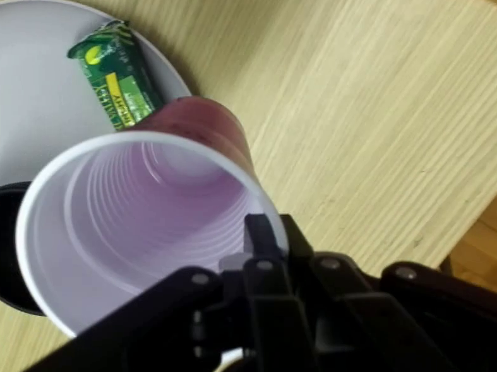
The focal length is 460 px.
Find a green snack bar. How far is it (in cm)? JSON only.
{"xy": [108, 55], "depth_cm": 32.6}
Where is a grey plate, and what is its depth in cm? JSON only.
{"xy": [4, 107], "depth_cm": 38.6}
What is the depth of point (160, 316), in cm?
10.5
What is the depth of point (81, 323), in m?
0.18
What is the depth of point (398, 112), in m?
0.35
